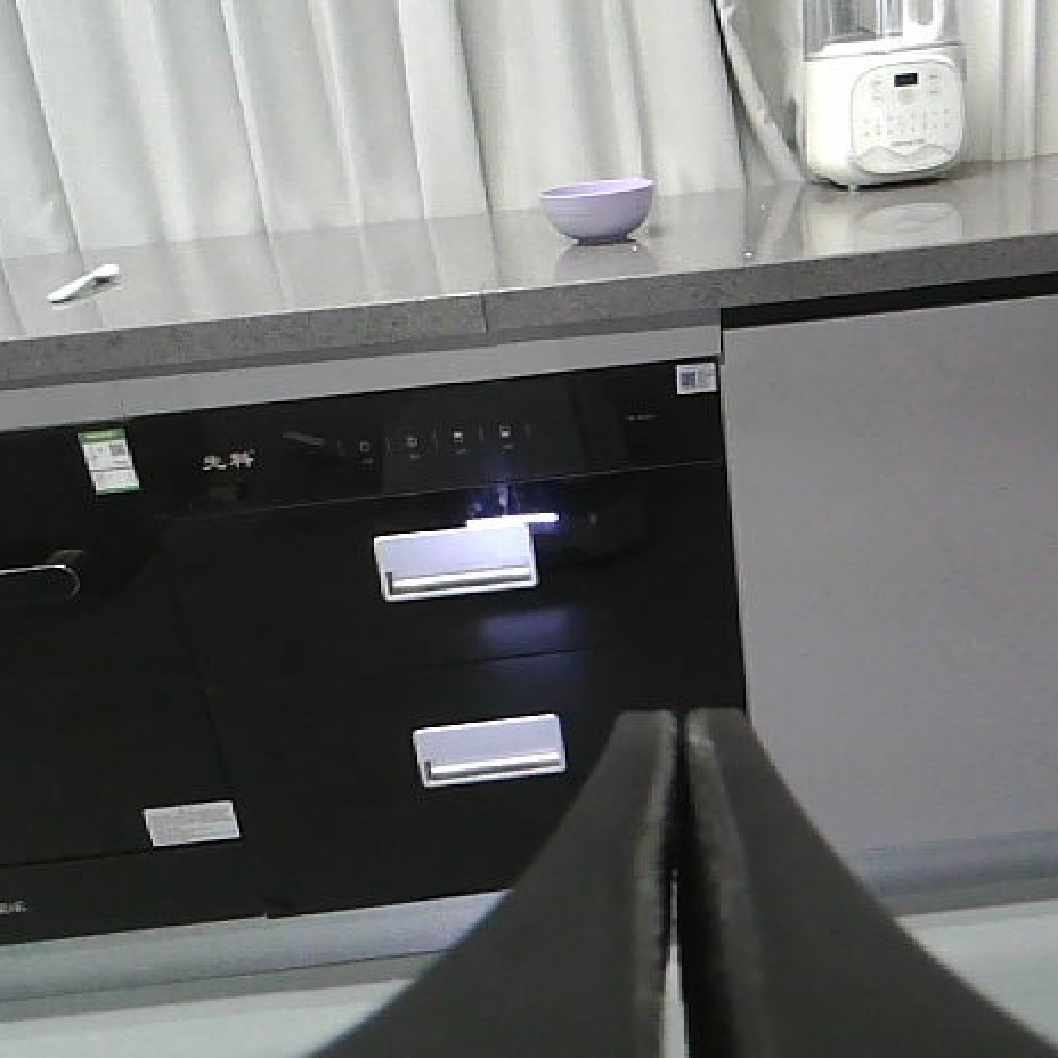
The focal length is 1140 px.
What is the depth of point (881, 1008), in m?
0.07
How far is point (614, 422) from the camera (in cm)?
115.7
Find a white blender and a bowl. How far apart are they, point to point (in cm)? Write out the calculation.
White blender: at (881, 103), depth ≈ 144.2 cm
Bowl: at (596, 208), depth ≈ 125.2 cm
Gap in the image plane ≈ 39.0 cm
Depth gap = 144.2 - 125.2 = 19.0 cm
Straight-line distance = √(gap in the image plane² + depth gap²) = √(39.0² + 19.0²) = 43.4 cm
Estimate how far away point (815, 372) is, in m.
1.14
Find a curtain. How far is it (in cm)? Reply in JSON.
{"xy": [365, 117], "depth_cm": 162.1}
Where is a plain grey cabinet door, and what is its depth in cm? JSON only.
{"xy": [938, 573], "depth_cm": 123.4}
